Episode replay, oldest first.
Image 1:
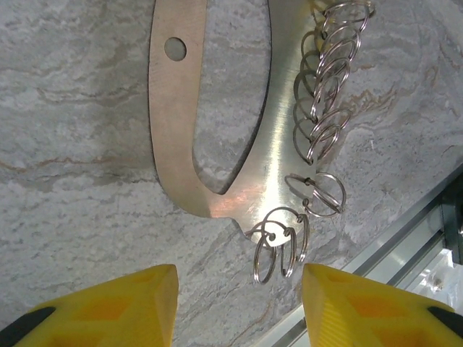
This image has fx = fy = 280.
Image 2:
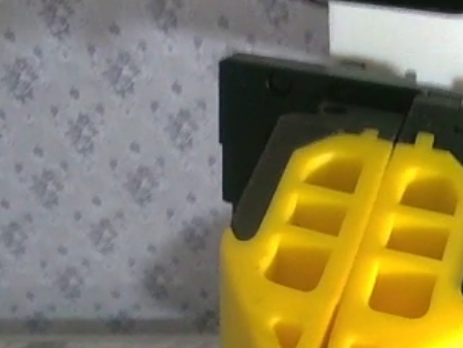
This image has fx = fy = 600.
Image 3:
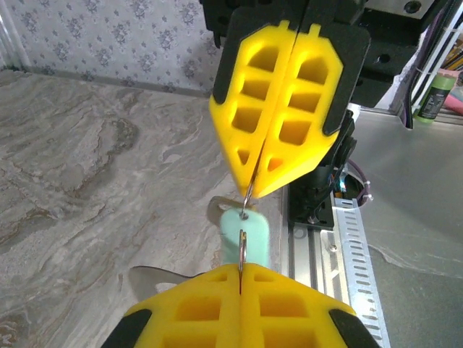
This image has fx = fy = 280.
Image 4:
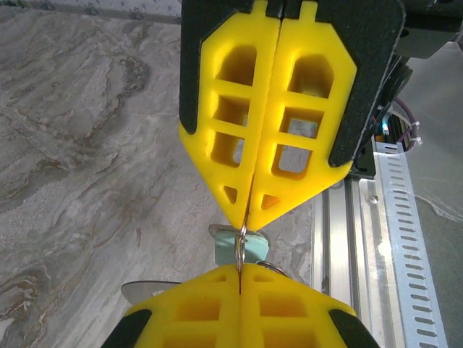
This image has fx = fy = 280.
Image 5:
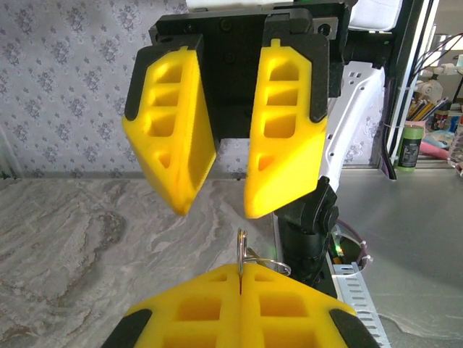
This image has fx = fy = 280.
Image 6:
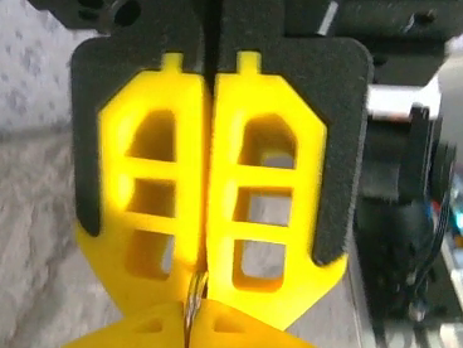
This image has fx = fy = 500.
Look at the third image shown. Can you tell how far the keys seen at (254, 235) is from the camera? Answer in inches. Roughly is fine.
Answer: Approximately 4 inches.
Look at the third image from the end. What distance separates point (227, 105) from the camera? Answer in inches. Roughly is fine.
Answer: Looks like 3 inches.
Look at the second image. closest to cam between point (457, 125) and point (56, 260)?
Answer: Point (457, 125), I think.
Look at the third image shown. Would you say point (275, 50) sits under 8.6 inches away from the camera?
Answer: yes
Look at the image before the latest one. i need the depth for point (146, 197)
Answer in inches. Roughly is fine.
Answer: That's 25 inches.
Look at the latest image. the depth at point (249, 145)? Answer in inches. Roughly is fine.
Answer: Approximately 4 inches.
